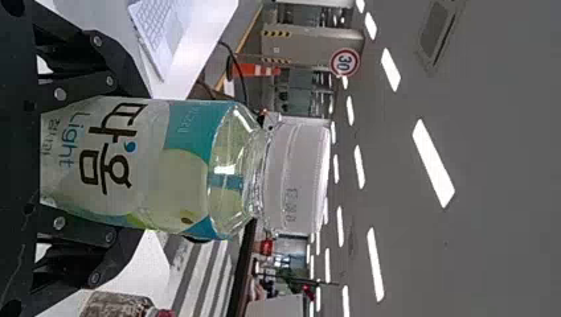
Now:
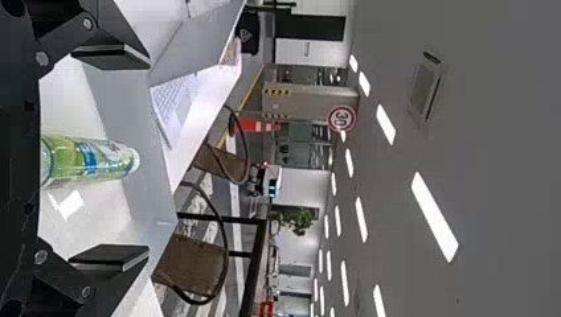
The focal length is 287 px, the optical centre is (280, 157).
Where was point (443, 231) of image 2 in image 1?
[441, 178]
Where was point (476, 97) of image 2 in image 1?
[493, 37]
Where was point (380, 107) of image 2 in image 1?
[386, 50]
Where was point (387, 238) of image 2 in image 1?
[384, 185]
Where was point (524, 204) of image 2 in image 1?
[527, 151]
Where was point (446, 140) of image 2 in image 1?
[454, 86]
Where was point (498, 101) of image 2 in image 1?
[516, 41]
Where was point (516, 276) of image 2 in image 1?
[508, 220]
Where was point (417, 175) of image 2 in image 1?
[419, 122]
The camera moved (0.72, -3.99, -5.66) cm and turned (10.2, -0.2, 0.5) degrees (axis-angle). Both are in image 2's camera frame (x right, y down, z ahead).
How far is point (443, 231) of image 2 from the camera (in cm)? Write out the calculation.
Same point in image 1: (441, 178)
Lens distortion: small
Without the rotation = (441, 178) rotated by (-10.2, 0.2, -0.5) degrees = (447, 229)
Shift in x = 447 - 443 = 4 px, too small to triangulate
Depth by eye ~ 312.1 cm
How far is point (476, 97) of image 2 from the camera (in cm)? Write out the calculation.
Same point in image 1: (493, 37)
Lens distortion: small
Without the rotation = (493, 37) rotated by (-10.2, 0.2, -0.5) degrees = (482, 91)
Shift in x = 482 - 476 = 6 px, too small to triangulate
Depth by eye ~ 273.6 cm
